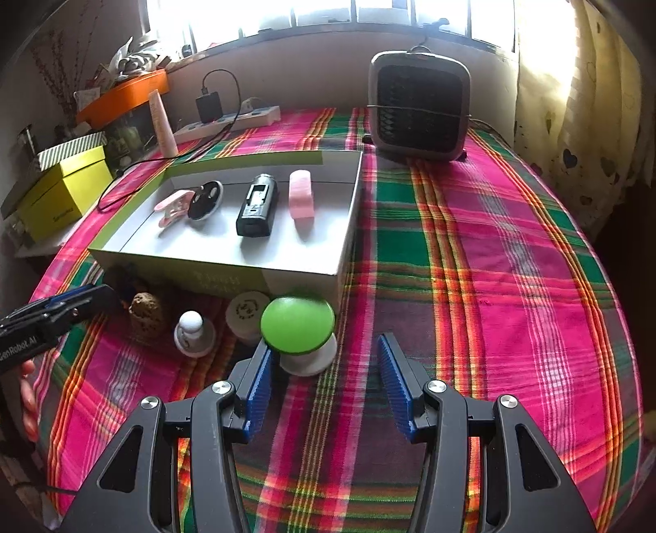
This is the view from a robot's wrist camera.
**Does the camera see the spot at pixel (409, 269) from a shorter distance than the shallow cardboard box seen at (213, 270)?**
No.

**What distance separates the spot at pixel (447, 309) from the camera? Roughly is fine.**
I'd estimate 14cm.

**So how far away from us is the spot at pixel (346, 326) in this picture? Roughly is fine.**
14cm.

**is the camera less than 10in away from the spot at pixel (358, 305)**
Yes.

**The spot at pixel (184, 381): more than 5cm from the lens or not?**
Yes.

